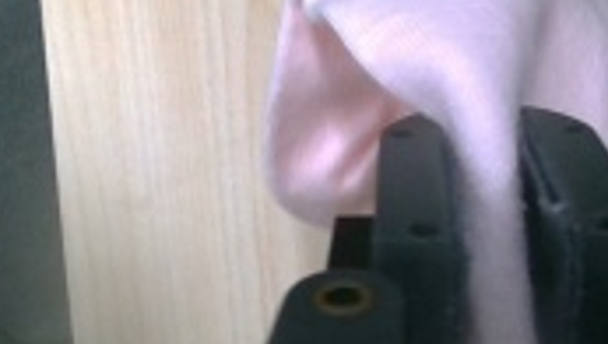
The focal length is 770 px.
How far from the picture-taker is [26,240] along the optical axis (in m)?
0.345

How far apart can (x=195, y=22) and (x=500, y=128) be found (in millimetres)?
149

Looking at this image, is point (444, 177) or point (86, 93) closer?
point (444, 177)

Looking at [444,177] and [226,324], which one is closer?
[444,177]

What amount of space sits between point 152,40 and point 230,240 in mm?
67

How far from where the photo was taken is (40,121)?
1.123 feet

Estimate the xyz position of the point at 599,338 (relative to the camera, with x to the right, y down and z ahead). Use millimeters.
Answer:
(30, 17, 75)

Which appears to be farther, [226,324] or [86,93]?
[86,93]

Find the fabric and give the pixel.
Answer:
[497,61]

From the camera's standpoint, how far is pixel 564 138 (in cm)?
9.3

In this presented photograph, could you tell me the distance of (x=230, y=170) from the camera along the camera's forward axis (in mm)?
216

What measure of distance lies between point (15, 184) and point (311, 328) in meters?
0.301

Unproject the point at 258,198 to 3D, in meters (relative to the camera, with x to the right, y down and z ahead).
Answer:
(-0.011, 0.007, 0.211)

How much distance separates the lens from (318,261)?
0.200 m

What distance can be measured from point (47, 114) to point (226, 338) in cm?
17.6

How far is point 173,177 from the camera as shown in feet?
0.727

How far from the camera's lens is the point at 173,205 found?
220mm

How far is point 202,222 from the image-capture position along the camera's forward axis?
0.707 feet
